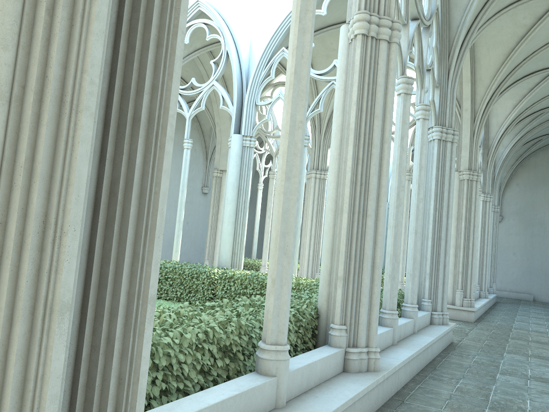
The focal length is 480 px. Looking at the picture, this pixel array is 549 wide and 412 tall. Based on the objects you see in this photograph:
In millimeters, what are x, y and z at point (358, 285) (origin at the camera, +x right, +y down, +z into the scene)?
(860, 810, 4871)

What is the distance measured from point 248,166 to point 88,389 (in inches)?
379

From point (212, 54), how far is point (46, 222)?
597 inches

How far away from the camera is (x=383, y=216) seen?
16.3 feet

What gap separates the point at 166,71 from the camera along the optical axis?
1.98m

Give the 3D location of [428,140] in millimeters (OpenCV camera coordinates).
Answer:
(3005, -1285, 9302)

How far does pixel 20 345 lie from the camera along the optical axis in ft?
4.96

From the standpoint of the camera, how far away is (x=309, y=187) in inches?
610

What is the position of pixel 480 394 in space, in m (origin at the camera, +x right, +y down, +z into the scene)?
(2.45, 2.24, 5.67)

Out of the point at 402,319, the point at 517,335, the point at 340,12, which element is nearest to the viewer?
the point at 402,319

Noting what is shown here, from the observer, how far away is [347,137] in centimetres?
497

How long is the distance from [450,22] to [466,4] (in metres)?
0.41

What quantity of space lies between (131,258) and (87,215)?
0.24m

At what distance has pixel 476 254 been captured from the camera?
51.5ft

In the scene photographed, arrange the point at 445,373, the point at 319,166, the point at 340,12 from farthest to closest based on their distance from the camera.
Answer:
the point at 319,166, the point at 340,12, the point at 445,373

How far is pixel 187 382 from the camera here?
3.18 m

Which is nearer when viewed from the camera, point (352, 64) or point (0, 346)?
point (0, 346)

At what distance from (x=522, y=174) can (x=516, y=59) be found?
43.1ft

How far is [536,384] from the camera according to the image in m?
6.37

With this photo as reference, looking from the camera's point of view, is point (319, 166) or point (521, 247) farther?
point (521, 247)

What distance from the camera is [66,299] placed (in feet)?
5.14

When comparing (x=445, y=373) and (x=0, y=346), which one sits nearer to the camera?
(x=0, y=346)

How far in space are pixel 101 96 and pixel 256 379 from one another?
7.45 ft
